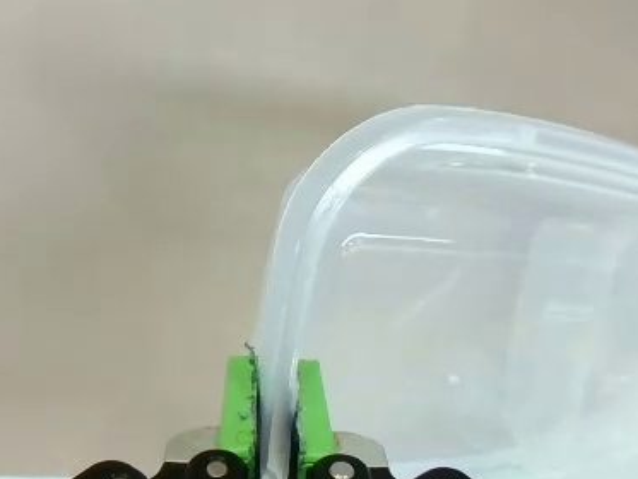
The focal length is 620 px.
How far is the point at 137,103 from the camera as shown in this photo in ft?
1.081

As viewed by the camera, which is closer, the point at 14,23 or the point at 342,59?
the point at 14,23

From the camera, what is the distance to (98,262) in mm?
342

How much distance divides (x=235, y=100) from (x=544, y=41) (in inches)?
8.84

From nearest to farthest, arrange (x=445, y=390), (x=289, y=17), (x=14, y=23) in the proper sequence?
(x=445, y=390) → (x=14, y=23) → (x=289, y=17)

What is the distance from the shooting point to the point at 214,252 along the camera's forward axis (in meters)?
0.363

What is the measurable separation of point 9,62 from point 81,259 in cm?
12.0

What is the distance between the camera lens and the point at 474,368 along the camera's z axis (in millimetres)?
251

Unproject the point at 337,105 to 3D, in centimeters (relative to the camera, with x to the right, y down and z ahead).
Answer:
(1.2, -8.0, 36.7)

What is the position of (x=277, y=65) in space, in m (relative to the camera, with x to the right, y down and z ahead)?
(-0.022, -0.101, 0.350)

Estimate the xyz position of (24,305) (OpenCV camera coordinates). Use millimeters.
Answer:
(-171, 39, 332)

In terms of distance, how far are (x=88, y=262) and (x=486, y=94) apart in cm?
27.6

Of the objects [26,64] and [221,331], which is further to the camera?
[221,331]

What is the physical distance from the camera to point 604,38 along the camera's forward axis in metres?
0.423

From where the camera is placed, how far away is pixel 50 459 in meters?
0.358

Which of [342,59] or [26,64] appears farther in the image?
[342,59]

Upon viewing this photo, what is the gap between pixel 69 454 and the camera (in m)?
0.361

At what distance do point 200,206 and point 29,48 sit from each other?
0.134 meters

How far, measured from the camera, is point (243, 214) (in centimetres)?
36.4

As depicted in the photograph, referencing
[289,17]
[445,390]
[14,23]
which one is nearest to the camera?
[445,390]

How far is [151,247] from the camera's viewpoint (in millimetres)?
350

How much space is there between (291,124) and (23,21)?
16.6 cm

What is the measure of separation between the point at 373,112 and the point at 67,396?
25.9 cm
